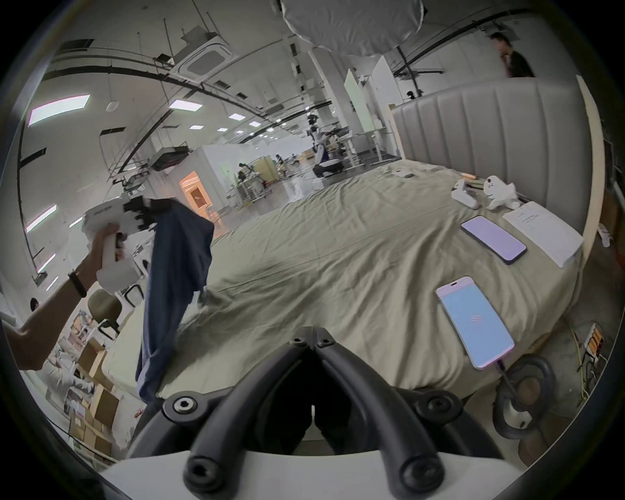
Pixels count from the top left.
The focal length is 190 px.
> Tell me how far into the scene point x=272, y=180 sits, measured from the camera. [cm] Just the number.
688.6
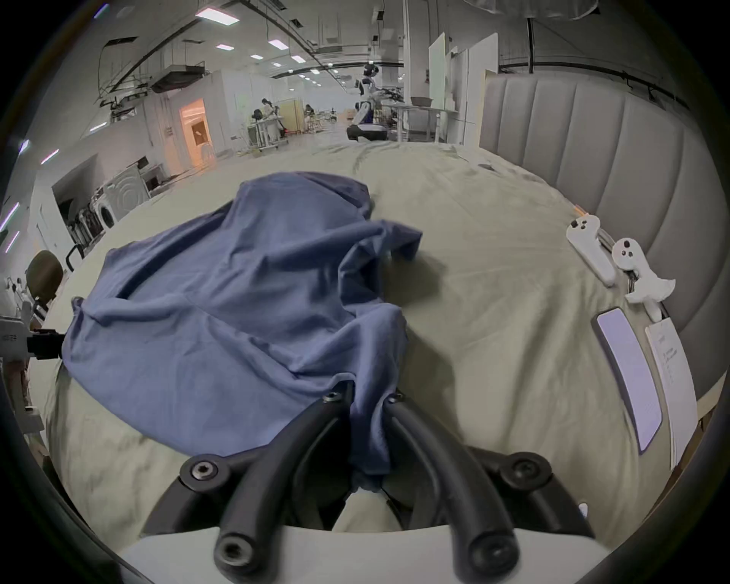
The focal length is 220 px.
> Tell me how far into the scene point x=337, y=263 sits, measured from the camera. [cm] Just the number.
16.5
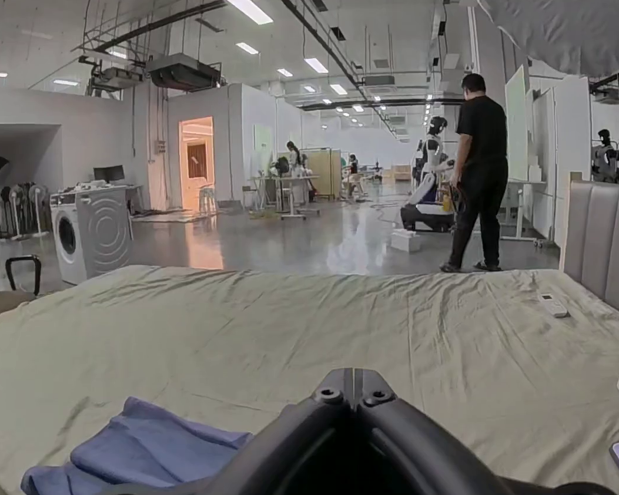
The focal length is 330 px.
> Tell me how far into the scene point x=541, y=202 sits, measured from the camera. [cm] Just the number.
336.8
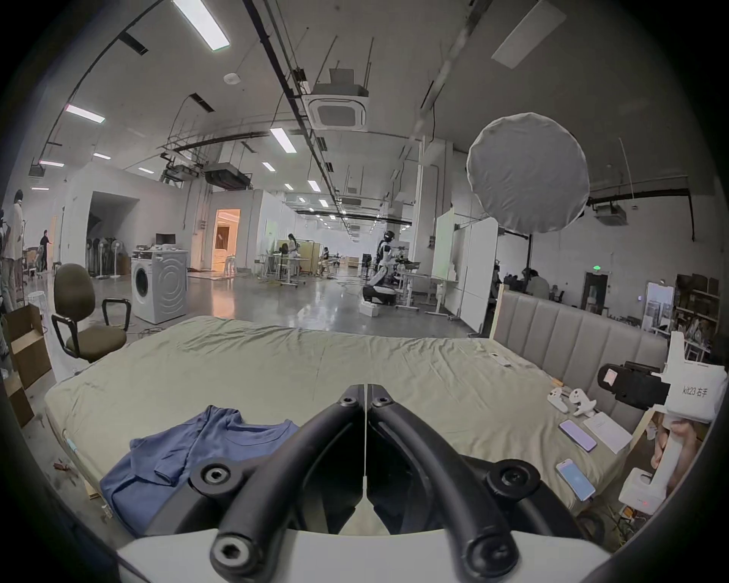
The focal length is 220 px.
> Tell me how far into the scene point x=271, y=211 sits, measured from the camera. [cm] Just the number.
692.4
